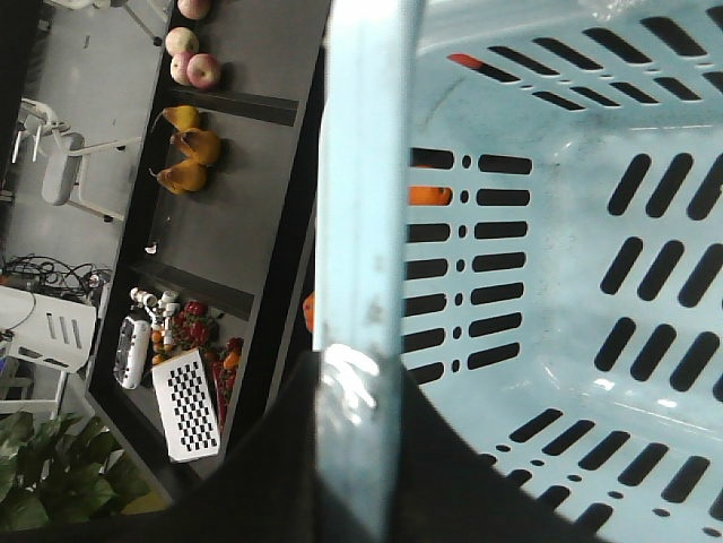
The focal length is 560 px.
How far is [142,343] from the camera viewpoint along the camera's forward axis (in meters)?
1.339

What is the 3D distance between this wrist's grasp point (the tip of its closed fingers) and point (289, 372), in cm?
79.2

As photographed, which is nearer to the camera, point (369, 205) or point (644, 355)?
point (369, 205)

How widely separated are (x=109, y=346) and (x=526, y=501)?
1.555 m

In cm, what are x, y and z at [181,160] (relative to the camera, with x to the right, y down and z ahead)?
(-42.4, -22.4, 141.3)

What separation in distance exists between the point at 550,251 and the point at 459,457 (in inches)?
9.85

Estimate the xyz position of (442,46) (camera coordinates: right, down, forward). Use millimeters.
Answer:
(34, -73, 204)

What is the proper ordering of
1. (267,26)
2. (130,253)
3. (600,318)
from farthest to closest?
(130,253), (267,26), (600,318)

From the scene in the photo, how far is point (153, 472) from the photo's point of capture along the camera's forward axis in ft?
3.798

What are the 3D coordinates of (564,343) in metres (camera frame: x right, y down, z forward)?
(0.118, 0.052, 0.308)

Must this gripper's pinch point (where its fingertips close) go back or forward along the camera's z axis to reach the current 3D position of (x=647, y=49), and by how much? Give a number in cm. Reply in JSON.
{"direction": "forward", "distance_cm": 7.5}

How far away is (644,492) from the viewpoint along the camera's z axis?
0.235m

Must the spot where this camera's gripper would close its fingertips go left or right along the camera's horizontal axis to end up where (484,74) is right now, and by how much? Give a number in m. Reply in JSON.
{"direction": "right", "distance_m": 0.054}

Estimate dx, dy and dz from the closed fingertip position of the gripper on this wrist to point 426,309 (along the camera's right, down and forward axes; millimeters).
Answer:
(37, -1, 148)

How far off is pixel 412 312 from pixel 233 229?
3.167 feet

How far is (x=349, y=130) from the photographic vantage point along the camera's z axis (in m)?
0.093

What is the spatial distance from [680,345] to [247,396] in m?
0.805

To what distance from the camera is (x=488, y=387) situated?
29.7 cm

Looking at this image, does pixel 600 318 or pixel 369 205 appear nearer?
pixel 369 205

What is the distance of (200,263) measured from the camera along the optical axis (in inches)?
50.07

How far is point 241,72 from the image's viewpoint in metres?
1.255

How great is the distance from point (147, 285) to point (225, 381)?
0.480 meters

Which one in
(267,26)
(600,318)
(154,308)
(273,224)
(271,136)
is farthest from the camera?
(154,308)

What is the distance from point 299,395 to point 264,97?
1130 mm

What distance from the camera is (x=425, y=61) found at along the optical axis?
20.9cm

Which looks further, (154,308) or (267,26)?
(154,308)

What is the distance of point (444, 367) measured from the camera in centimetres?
28.0
